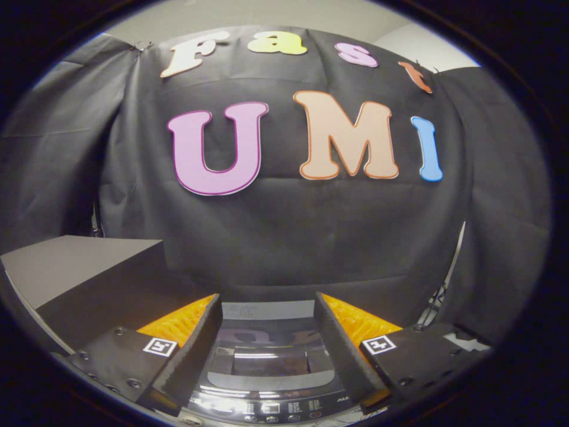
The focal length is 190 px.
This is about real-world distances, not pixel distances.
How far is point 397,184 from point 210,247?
619 millimetres

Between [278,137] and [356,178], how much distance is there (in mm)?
248

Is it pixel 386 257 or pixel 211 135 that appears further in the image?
pixel 386 257

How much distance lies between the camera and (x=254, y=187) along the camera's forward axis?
1.657 ft

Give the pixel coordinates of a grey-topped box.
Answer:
(66, 267)

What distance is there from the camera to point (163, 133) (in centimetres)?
46.2

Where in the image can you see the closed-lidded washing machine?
(268, 370)

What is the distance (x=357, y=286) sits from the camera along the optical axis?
1.904 ft

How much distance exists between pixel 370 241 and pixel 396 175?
254 millimetres

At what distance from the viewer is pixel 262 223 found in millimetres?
529

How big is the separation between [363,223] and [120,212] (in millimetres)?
771

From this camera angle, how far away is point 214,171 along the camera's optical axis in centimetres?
49.4

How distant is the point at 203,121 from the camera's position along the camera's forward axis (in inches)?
17.93

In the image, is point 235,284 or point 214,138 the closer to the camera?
point 214,138

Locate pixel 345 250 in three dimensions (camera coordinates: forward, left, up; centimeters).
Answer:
(55.5, -18.6, -12.6)

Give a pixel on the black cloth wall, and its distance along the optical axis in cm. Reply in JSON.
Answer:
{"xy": [279, 236], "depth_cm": 53.6}

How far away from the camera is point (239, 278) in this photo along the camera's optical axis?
0.551m

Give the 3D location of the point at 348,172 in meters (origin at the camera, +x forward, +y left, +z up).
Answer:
(0.501, -0.174, 0.130)

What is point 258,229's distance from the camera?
532mm

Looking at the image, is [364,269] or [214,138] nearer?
[214,138]
